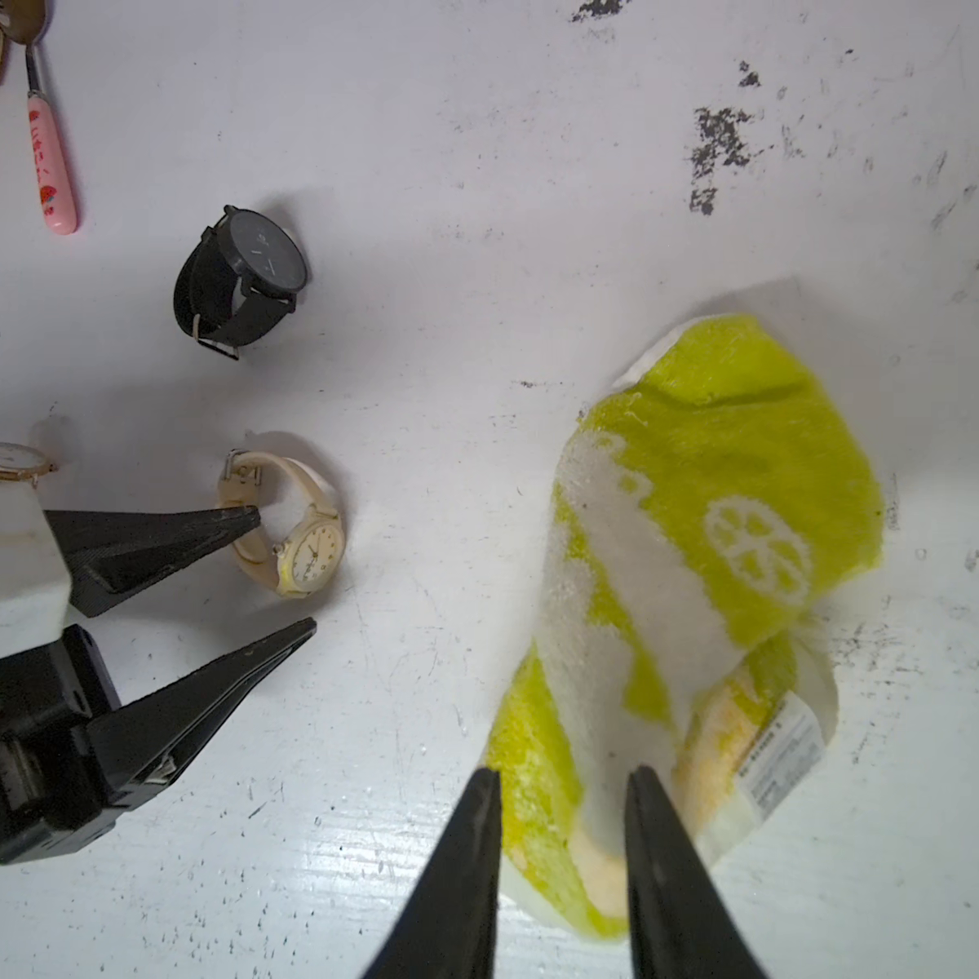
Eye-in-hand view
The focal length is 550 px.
the depth move for the cream watch near (x=297, y=565) to reach the towel near (x=715, y=559), relative to the camera, is closer
Shifting the black watch near (x=232, y=259) onto where the towel near (x=715, y=559) is means going, along the camera's axes, 19.0 cm to the right, 11.3 cm down and 9.0 cm back.
from the camera's view, the towel near (x=715, y=559) is, relative to the cream watch near (x=297, y=565), on the right.
